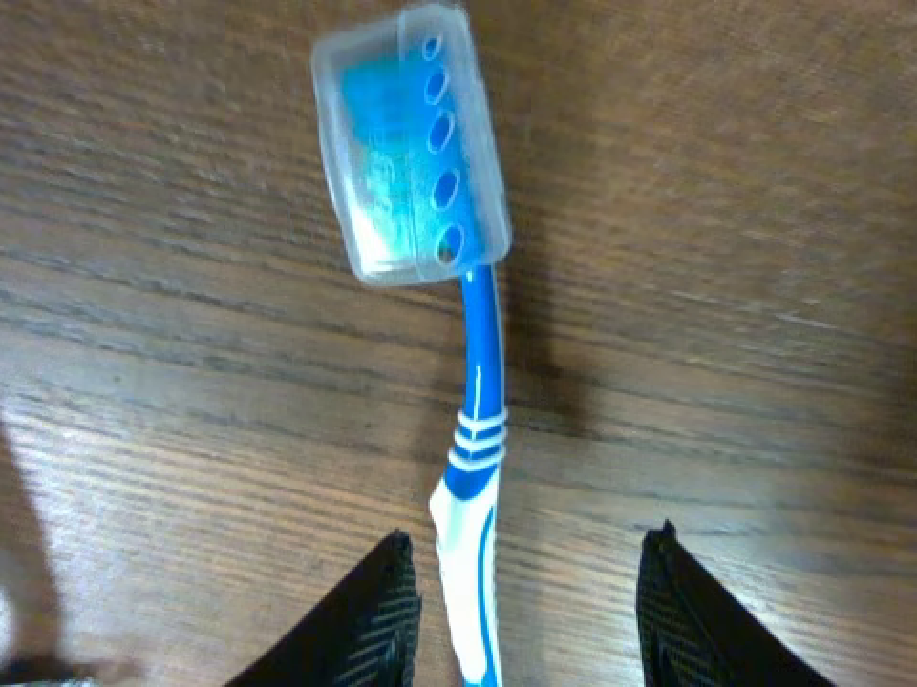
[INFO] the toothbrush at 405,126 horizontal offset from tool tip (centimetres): left 1.6
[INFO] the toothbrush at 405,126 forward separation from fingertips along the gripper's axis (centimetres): 1.6
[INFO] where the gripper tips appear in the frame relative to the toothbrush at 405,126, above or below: below
